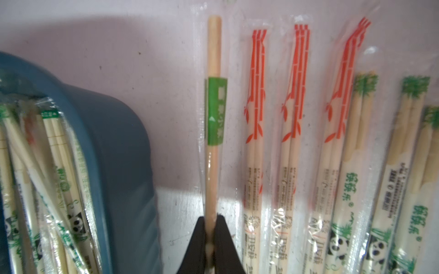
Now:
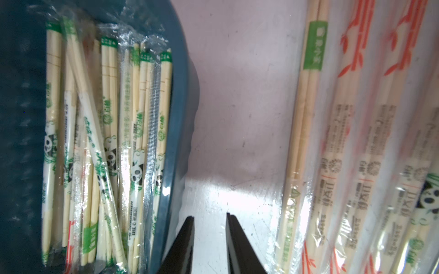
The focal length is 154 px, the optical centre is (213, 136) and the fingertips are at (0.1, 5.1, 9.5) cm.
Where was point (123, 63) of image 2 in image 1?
[68, 129]
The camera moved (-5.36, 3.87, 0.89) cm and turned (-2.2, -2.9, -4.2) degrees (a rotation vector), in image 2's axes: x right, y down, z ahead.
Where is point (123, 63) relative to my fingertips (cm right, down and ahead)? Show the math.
Match in image 1: (68, 129)
Lens distortion: small
With the camera's turn undone = (68, 129) rotated by (2.2, 2.9, 4.2) degrees = (83, 114)
Parallax in y = 114 - 63 = 51 px
Pixels from centre = 114 - 136 = -22 px
Depth = (focal length × move down - pixels from centre × move ahead) / parallax = (154 × 3.87 - (-22) × 0.89) / 51 = (595.98 - (-19.58)) / 51 = 615.56 / 51 = 12.1 cm
Right of the camera ≈ -7.1 cm
Down from the camera ≈ -5.4 cm
Offset = (right, down, depth) - fingertips = (-7.1, -5.4, 12.1) - (0.1, 5.1, 9.5) = (-7.2, -10.5, 2.6) cm
Is that point where the fingertips would close? no
